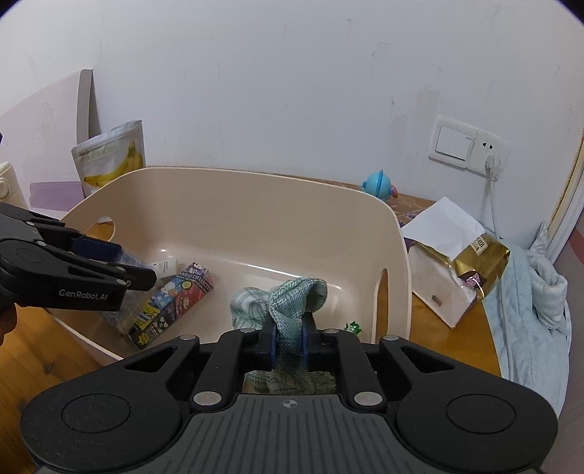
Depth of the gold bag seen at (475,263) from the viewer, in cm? 25 centimeters
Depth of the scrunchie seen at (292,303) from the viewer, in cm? 13 centimeters
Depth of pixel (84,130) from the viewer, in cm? 48 centimeters
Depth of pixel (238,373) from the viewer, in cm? 7 centimeters
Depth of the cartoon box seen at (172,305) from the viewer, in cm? 25 centimeters
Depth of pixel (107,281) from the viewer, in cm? 14 centimeters
